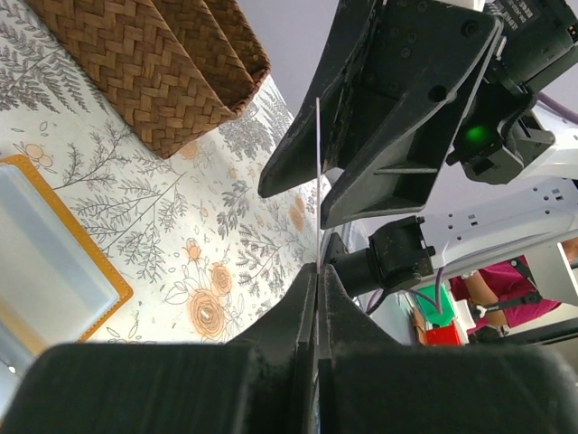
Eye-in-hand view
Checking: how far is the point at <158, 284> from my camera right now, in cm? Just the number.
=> 29
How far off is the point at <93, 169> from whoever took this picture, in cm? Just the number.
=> 28
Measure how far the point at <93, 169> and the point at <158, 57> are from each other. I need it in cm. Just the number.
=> 9
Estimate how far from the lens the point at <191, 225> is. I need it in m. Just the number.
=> 0.35
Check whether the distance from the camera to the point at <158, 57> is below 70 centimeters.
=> yep
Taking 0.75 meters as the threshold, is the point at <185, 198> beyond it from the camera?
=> nope
